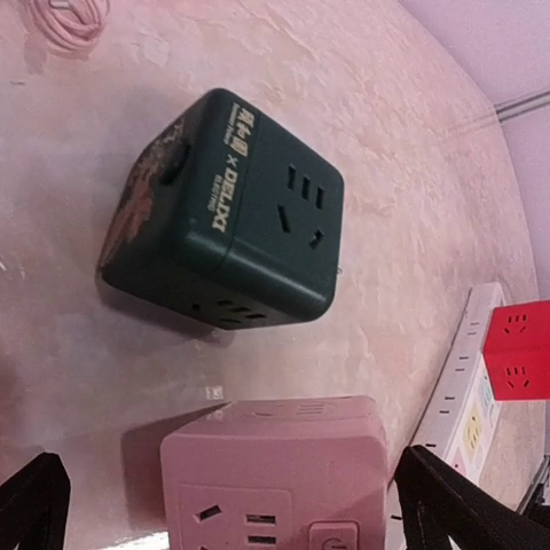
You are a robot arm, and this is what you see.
[request] To crop the dark green cube adapter seen at (x=226, y=232) out of the photo while keeping the small pink adapter seen at (x=264, y=474), which edge should you trim from: bottom or top?
[reply] top
[request] Which way do you tap the dark green cube adapter seen at (x=226, y=232), left or right in this view, to open the gap between it and the red plug?
[reply] left
[request] If this photo were printed as a transparency, would the red plug appear on the left or right when viewed face-up?
[reply] right
[request] Would a student be correct in claiming the camera is closer to the red plug than to the small pink adapter seen at (x=264, y=474)?
[reply] no
